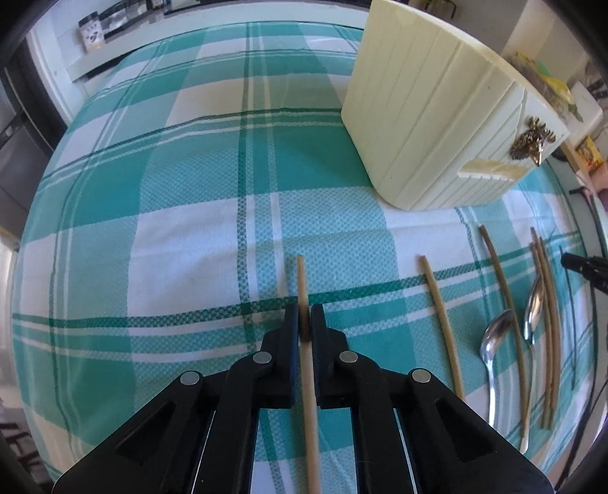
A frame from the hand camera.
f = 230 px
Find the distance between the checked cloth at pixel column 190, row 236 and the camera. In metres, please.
0.136 metres
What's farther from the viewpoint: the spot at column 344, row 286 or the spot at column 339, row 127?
the spot at column 339, row 127
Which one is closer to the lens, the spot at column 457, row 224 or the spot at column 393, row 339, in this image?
the spot at column 393, row 339
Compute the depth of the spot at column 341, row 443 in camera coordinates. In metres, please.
0.101 metres
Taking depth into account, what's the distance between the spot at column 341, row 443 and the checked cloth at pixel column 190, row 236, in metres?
0.157 metres
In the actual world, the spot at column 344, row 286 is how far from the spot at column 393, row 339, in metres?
0.045 metres
